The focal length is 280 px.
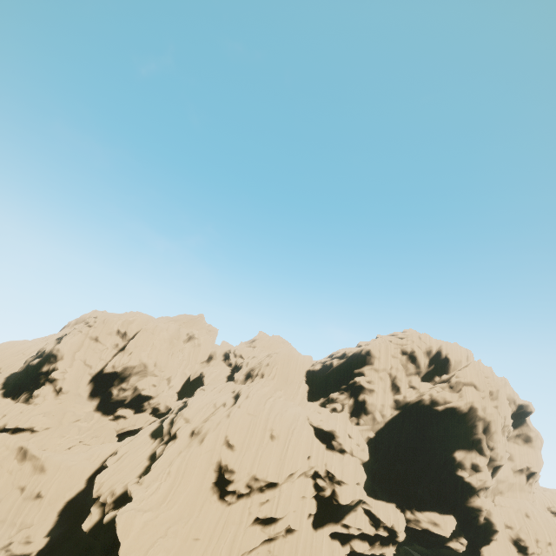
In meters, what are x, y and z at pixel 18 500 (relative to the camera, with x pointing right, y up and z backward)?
(-33.41, -28.71, -35.81)

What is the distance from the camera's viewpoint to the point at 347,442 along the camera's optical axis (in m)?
42.9

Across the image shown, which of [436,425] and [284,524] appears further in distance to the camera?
[436,425]

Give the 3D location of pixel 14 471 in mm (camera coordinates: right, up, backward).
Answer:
(-35063, -25705, -36969)

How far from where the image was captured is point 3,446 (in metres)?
37.8

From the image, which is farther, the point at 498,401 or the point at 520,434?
the point at 520,434

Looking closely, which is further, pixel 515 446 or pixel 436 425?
pixel 515 446

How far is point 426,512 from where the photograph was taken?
44719 millimetres

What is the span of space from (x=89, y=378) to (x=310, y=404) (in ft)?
126

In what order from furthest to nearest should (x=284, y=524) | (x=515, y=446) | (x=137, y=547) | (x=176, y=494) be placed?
(x=515, y=446)
(x=284, y=524)
(x=176, y=494)
(x=137, y=547)

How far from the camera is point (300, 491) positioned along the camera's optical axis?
1485 inches

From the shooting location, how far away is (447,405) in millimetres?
44281

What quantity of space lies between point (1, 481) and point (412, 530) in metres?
60.4

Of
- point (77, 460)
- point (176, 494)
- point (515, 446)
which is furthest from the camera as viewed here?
point (515, 446)

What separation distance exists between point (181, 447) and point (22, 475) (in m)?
21.6

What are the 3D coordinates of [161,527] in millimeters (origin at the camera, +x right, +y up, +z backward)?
(-12281, -26251, -29219)

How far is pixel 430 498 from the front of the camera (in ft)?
150

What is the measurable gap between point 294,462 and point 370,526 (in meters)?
18.3

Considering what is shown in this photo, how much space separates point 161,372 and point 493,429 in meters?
59.0

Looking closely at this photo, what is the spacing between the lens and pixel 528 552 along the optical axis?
43250 millimetres

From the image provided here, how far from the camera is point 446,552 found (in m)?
46.2

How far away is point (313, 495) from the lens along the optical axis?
38.6m

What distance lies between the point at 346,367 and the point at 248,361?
1967cm
